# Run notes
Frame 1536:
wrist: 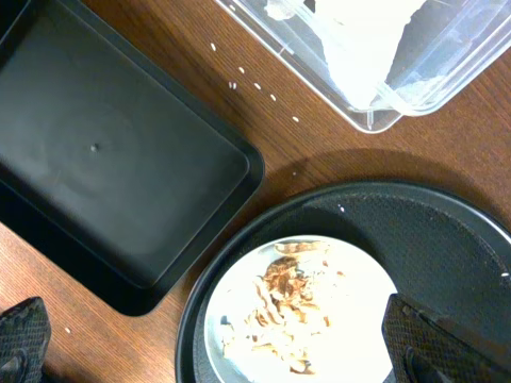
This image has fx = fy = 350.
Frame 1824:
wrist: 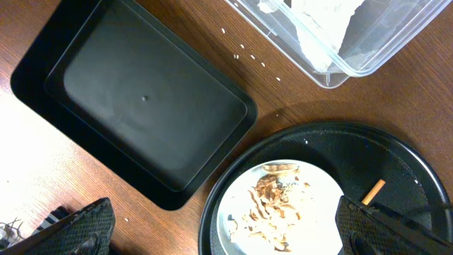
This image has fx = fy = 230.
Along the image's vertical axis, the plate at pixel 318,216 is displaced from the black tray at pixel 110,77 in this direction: down.
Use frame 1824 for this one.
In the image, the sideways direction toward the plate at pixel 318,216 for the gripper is right.
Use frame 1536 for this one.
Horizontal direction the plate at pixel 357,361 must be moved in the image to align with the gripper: left.
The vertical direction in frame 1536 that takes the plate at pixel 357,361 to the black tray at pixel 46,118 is up.
